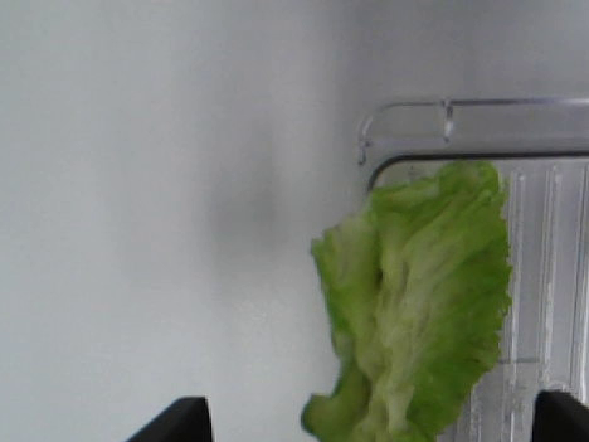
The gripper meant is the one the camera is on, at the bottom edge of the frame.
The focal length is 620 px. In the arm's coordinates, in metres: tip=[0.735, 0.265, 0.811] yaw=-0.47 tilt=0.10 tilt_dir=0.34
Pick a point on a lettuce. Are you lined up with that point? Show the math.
Lettuce: at (413, 270)
Spot straight below the gripper: (369, 437)
Offset right in the image ≈ 0.015 m
Offset up in the image ≈ 0.020 m
Image right, in the arm's axes = (cos(yaw), sin(yaw)) = (cos(-0.47), sin(-0.47)) = (0.892, -0.453)
Image up, in the arm's axes = (-sin(yaw), cos(yaw)) = (0.453, 0.892)
Move = offset right · image right + offset up · image up = 0.015 · (0.892, -0.453) + 0.020 · (0.453, 0.892) = (0.022, 0.011) m
New position = tip + move = (0.735, 0.265) + (0.022, 0.011) = (0.757, 0.276) m
Length of the move = √(0.022² + 0.011²) = 0.025 m
Lined up (within 0.02 m)? 0.025 ≥ 0.02, so no
